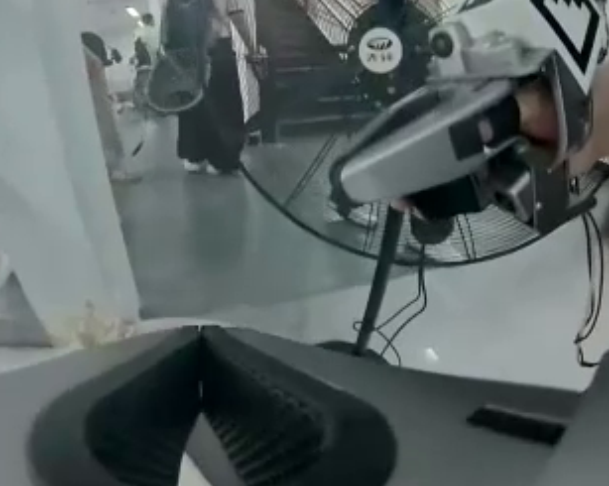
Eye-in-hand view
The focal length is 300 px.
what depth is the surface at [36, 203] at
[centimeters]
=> 42.1 centimeters
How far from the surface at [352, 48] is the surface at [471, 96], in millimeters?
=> 353 millimeters
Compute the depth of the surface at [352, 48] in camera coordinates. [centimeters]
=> 42.6 centimeters
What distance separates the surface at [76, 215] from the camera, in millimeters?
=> 467 millimeters
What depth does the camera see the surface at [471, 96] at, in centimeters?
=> 15.3 centimeters
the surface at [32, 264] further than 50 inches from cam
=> no
